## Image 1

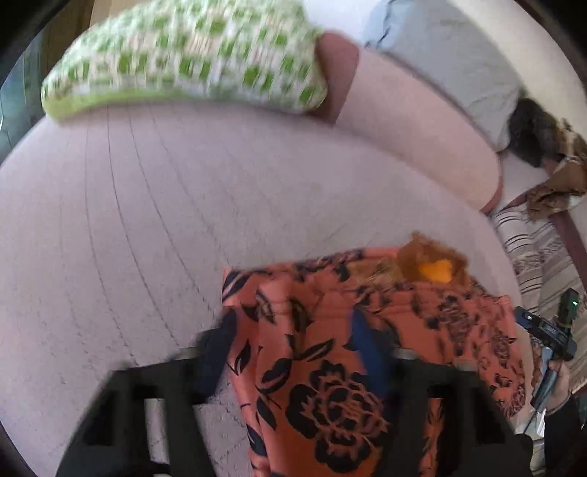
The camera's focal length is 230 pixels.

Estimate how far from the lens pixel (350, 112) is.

40.5 cm

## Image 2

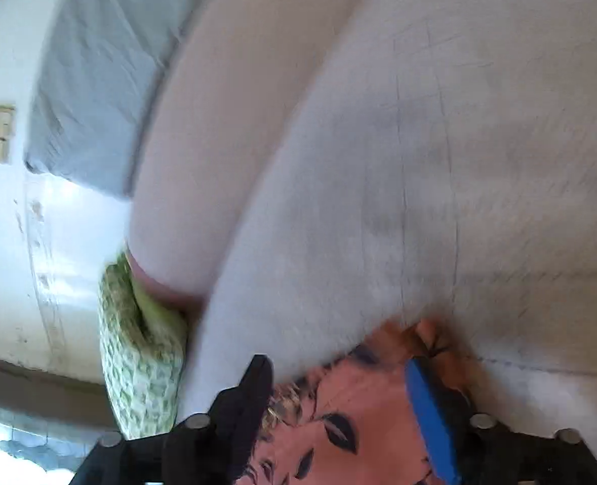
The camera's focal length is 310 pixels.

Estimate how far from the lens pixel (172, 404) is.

64.5 cm

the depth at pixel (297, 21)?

38.7 cm

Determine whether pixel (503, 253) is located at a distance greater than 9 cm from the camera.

yes

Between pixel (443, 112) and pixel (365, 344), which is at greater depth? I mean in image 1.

pixel (443, 112)

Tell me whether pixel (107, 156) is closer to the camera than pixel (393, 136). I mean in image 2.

no

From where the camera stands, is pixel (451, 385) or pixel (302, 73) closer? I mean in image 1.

pixel (451, 385)

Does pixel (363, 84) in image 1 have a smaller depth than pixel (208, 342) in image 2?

yes

